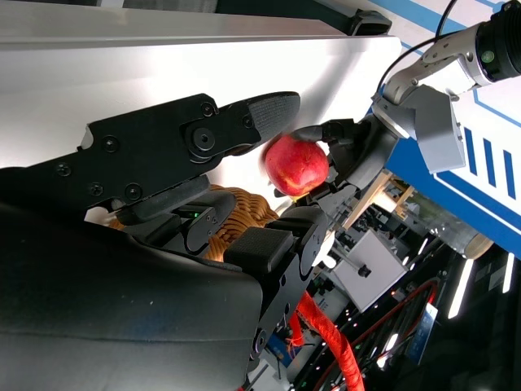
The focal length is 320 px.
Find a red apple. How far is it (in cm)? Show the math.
Location: (295, 164)
Edges: (270, 180), (320, 147)
Apparent size = sqrt((320 - 270)^2 + (180 - 147)^2) = 60 px
Physical size ≈ 7.5 cm
Distance = focal length * physical size / apparent size = 320 * 7.5 / 60 = 40.0 cm
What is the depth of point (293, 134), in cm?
39.1
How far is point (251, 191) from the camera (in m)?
0.460
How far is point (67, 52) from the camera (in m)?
0.150
